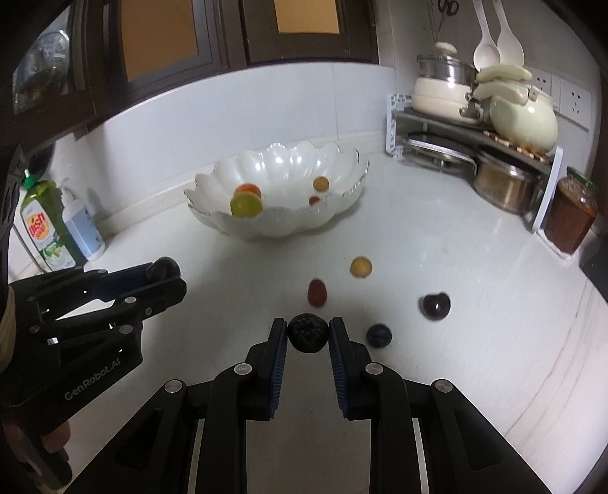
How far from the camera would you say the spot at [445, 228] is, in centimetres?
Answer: 30.1 cm
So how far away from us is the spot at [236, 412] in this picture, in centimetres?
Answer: 5.3 cm
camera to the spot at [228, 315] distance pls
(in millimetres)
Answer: 229 mm
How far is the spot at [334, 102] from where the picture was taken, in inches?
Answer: 17.8 in
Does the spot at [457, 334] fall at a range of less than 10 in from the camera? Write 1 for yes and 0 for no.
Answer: 1
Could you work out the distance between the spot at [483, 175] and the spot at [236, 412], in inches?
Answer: 20.1 in
